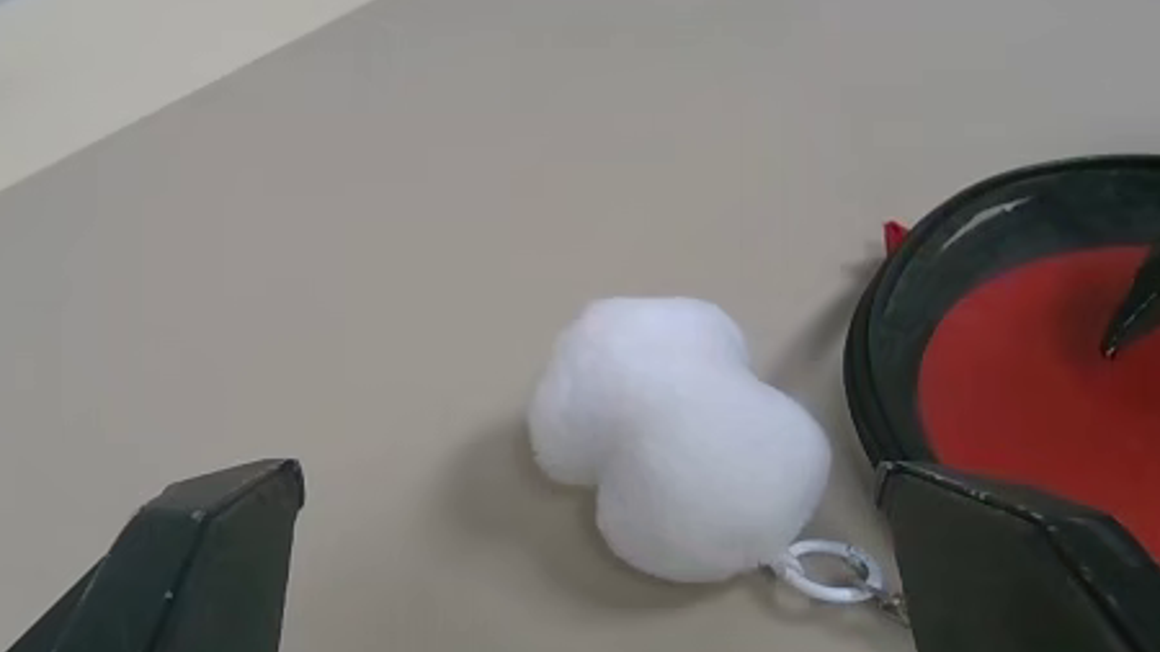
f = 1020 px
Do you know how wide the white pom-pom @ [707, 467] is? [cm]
about 4.1 cm
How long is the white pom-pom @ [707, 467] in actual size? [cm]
about 6.3 cm
